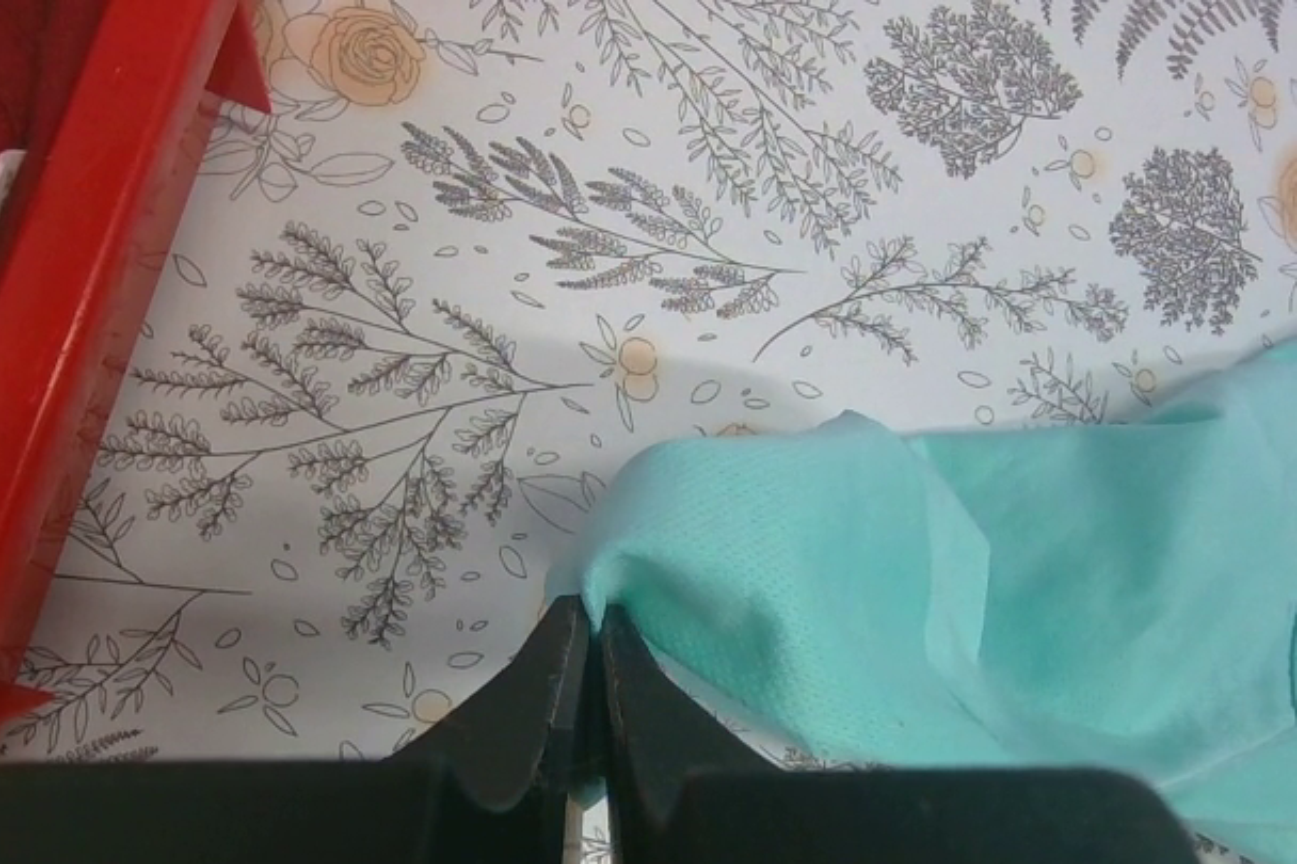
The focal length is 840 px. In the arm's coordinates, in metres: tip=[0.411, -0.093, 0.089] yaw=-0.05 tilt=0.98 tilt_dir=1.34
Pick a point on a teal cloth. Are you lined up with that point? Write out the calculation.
Teal cloth: at (1071, 596)
Where the gripper would land if lowered straight down: (523, 610)
Error right in the image ≈ 0.140 m
Error up in the image ≈ 0.004 m
Image right, in the arm's axes = (cos(yaw), sin(yaw)) = (cos(-0.05), sin(-0.05)) = (0.999, -0.050)
Image up, in the arm's axes = (-sin(yaw), cos(yaw)) = (0.050, 0.999)
Move = error right · image right + error up · image up = 0.140 · (0.999, -0.050) + 0.004 · (0.050, 0.999) = (0.140, -0.003) m
Target = tip + move = (0.411, -0.093) + (0.140, -0.003) = (0.551, -0.096) m
Length of the move = √(0.140² + (-0.003)²) = 0.140 m
Lined up (within 0.02 m)? 0.140 ≥ 0.02, so no
